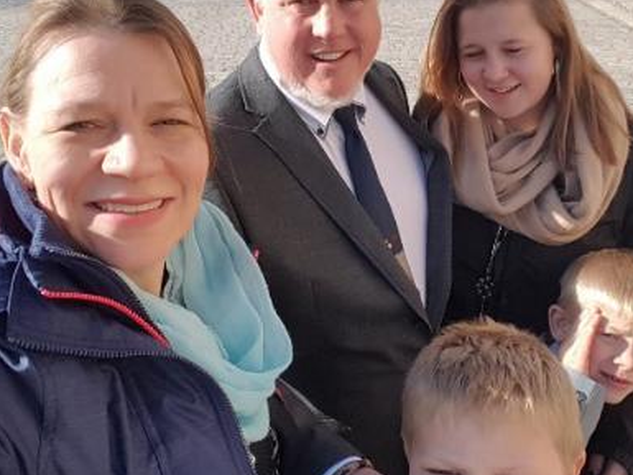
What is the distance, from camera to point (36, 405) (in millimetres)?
1117

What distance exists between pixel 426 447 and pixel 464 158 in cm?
107

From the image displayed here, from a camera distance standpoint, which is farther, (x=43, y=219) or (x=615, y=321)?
(x=615, y=321)

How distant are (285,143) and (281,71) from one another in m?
0.22

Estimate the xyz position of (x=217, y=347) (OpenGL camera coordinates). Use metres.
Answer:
(-0.17, -0.19, -1.39)

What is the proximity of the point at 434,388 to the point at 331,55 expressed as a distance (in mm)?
982

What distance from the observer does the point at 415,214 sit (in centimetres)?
225

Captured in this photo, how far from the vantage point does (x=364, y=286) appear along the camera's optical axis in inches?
79.3

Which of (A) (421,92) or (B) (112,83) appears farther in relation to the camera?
(A) (421,92)

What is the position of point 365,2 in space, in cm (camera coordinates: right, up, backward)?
(13, 63, -213)

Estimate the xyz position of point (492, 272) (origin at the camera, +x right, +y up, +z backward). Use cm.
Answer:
(51, -10, -226)

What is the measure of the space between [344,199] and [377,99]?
1.71ft

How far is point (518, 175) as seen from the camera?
2.18 meters

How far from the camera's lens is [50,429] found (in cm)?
112

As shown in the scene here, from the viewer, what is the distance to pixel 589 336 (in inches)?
80.2

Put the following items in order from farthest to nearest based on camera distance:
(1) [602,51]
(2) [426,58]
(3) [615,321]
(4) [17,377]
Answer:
(1) [602,51] → (2) [426,58] → (3) [615,321] → (4) [17,377]

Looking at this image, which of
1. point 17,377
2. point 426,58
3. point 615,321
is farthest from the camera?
point 426,58

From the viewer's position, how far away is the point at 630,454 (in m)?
2.08

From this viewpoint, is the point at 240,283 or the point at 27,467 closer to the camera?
the point at 27,467

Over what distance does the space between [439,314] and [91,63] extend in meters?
1.25

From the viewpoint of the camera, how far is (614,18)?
16211 millimetres

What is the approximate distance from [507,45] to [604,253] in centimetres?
62

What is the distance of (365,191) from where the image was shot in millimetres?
2139
